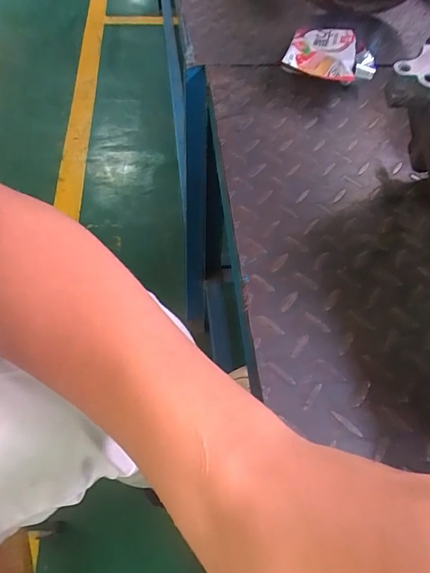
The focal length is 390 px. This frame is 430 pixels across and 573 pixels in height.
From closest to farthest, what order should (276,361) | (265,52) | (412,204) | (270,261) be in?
1. (276,361)
2. (270,261)
3. (412,204)
4. (265,52)

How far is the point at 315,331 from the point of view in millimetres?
310

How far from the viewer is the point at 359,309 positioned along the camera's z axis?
1.069 ft

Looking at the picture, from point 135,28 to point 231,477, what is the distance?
2.27 meters

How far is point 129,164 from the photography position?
1.38m

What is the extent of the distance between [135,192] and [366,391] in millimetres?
1183

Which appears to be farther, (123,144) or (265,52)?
(123,144)

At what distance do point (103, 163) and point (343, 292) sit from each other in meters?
1.26

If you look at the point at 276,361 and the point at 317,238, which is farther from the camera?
the point at 317,238

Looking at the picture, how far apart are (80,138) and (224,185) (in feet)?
4.26

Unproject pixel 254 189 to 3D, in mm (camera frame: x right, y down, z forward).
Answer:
(40, -97, 392)

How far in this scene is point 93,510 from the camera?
81.5 centimetres

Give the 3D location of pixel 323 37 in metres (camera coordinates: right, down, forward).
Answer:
(0.147, -0.339, 0.534)

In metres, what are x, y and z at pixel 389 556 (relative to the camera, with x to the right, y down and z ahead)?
(0.051, 0.080, 0.116)

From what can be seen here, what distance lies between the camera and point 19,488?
0.852 feet

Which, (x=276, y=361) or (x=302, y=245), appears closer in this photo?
(x=276, y=361)

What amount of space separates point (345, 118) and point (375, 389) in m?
0.33

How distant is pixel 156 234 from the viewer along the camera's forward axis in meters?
1.29

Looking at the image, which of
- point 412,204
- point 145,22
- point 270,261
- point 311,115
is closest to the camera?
point 270,261

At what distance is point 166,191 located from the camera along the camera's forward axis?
1.33 m

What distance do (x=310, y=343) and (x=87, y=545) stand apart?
757 mm

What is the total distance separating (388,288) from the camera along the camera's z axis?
342 millimetres

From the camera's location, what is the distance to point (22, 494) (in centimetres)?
26.3
